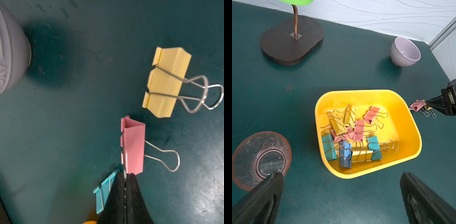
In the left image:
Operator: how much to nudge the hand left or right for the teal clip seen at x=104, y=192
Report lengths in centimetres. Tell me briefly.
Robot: 2.3 centimeters left or so.
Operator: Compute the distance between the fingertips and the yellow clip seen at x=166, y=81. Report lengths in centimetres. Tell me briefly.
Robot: approx 7.9 centimeters
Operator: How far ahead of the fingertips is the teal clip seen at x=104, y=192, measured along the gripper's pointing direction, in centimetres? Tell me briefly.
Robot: Around 3.3 centimeters to go.
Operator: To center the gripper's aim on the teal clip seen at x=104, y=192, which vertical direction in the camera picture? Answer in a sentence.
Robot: Head down to aim at the teal clip seen at x=104, y=192.
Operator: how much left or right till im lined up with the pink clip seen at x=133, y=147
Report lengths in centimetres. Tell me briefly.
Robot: 1.0 centimeters right or so.
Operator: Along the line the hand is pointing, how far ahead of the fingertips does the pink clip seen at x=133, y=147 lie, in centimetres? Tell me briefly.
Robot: About 3.0 centimeters.
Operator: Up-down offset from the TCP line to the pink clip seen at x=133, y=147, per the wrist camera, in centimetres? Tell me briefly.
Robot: Looks like 0.4 centimeters up.
